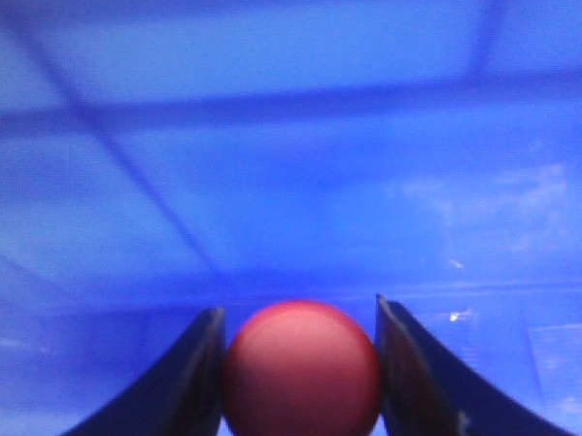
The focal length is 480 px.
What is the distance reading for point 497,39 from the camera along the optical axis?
76mm

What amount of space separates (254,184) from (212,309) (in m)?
0.031

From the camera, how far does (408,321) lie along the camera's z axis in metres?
0.101

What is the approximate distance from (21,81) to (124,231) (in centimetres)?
6.1

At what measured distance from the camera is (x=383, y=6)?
7.0 centimetres

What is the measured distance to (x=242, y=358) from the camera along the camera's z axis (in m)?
0.104

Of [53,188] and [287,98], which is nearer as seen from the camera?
[287,98]

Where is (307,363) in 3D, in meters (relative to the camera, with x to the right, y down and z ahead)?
(0.004, 0.031, 0.104)

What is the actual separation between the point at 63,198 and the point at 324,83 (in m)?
0.074

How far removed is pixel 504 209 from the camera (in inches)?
4.98

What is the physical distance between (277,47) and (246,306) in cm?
13.7

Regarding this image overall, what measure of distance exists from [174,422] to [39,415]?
0.153 m

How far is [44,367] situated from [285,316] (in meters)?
0.142

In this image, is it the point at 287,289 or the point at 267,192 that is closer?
the point at 267,192

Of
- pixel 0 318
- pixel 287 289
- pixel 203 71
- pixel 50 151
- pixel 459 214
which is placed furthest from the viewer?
pixel 0 318

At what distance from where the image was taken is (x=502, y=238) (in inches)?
5.64

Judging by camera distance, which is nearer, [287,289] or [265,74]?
[265,74]

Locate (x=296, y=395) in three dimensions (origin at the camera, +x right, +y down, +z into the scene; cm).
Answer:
(0.1, 3.7, 10.2)

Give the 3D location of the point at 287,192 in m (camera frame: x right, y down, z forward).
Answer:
(-0.001, -0.006, 0.118)

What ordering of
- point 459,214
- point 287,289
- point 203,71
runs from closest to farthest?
point 203,71
point 459,214
point 287,289

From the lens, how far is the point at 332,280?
0.175 m

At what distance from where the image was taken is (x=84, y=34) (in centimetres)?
7.5

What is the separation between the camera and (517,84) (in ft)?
0.278
